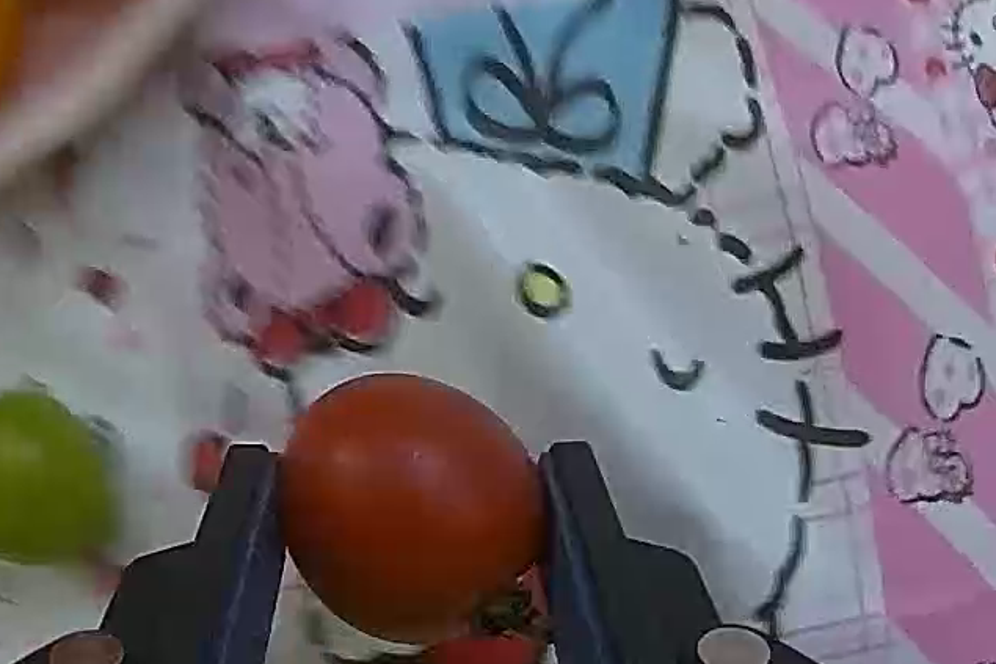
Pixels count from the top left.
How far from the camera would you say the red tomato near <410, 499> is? 10.9 cm
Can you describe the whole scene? A dark two-jawed gripper is positioned around a round red tomato above a surface printed with cartoon characters. The print includes a large white cat-like face, a blue section with a bow-like outline, and pink stripes on the right. A blurry green round object sits at the left edge.
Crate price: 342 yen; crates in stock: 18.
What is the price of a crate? 342 yen
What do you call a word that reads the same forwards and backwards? A palindrome
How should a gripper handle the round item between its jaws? Hold it gently with just enough pressure to keep it from slipping, since squeezing too hard could bruise or burst it.
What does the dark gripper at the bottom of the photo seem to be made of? Probably hard plastic
